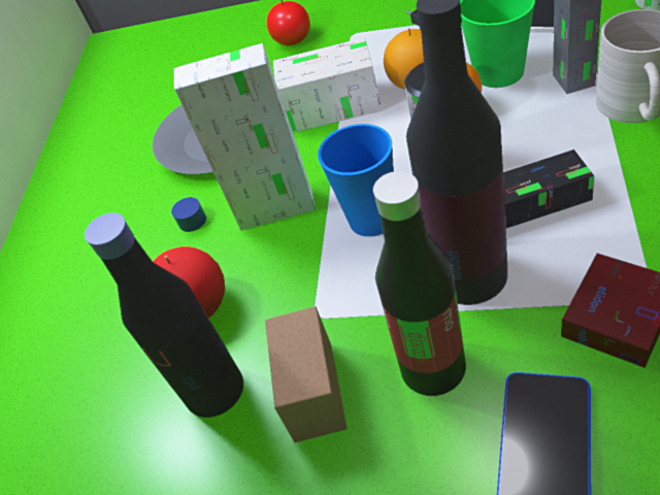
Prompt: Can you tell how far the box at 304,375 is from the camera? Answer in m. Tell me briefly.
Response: Around 0.585 metres.

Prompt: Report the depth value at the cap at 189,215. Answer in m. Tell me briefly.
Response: 0.813 metres.

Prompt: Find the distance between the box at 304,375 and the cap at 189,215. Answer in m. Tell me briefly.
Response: Somewhere around 0.304 metres.

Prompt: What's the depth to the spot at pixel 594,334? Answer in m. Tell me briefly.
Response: Around 0.597 metres.

